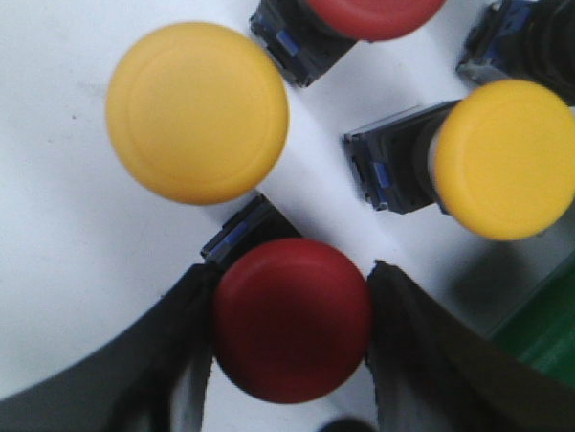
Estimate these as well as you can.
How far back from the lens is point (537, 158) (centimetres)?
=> 11.1 cm
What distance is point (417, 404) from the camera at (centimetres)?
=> 8.8 cm
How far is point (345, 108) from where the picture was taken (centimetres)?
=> 17.9 cm
